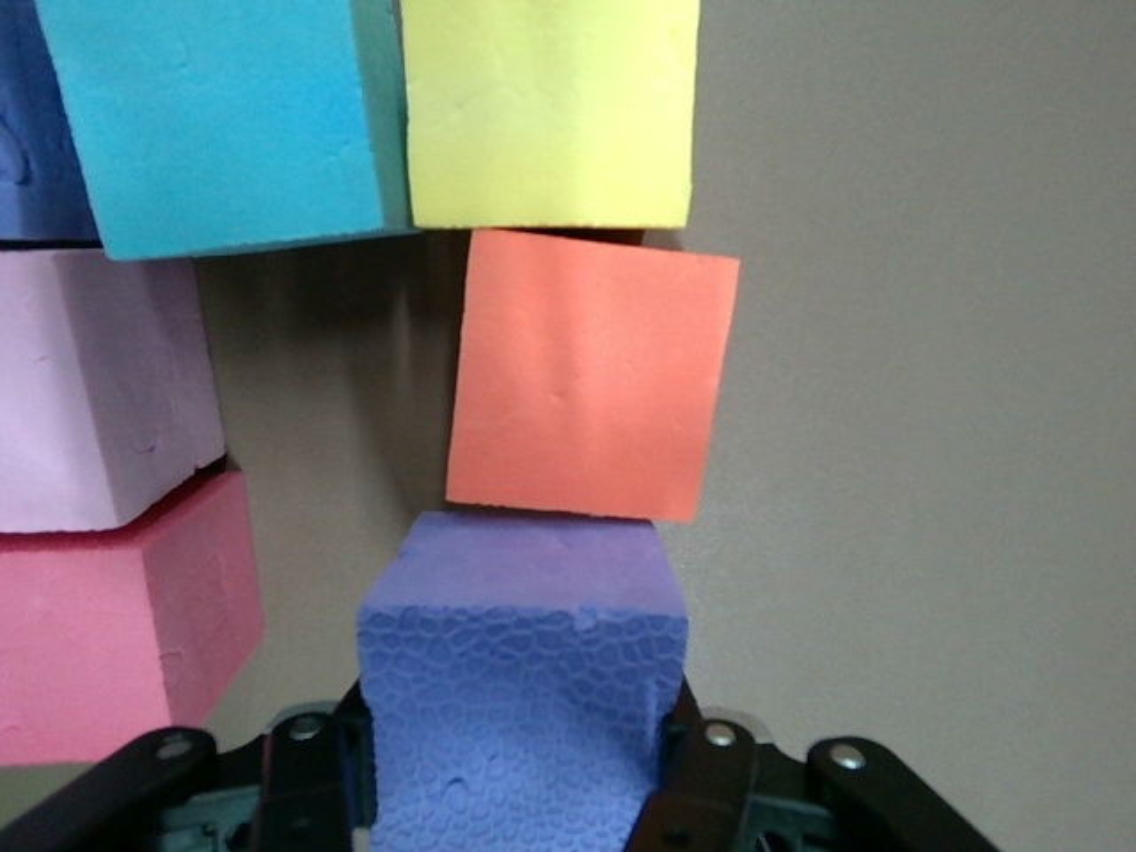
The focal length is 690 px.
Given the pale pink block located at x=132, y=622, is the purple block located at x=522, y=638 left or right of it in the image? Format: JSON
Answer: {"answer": "right"}
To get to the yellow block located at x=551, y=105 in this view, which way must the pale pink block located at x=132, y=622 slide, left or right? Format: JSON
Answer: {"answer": "right"}
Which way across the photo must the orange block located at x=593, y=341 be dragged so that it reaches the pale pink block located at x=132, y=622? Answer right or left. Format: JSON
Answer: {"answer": "left"}
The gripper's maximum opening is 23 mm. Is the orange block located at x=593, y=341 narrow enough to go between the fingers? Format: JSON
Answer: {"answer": false}
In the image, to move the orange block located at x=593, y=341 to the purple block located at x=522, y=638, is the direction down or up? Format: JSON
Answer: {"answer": "down"}
